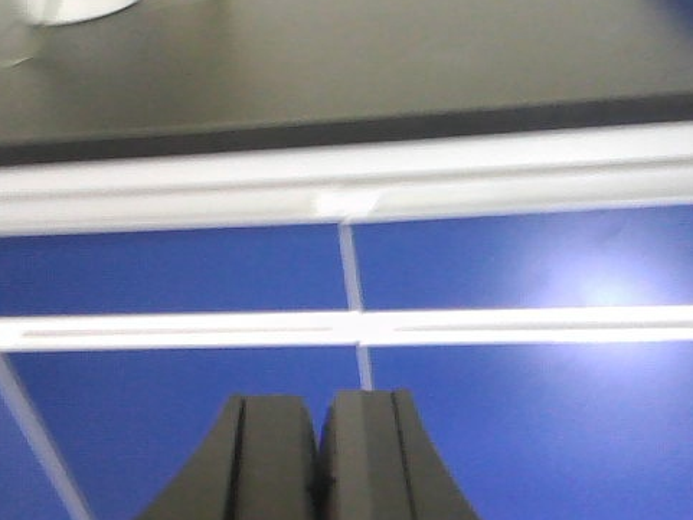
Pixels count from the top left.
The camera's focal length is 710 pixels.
Query: Depth estimate for pixel <150, 218>, please. Answer in mm. Roughly is fine.
Result: 618 mm
Query: How far into the scene is pixel <346, 236>, counting from the camera? Answer in mm. Roughly is fine.
Result: 616 mm
Query: How much further away from here is pixel <105, 491> than pixel <189, 124>? Answer in mm. Roughly is fine.
Result: 362 mm
Query: Please tell me the depth of pixel <163, 440> as seen from the camera. Answer in mm. Roughly is fine.
Result: 818 mm
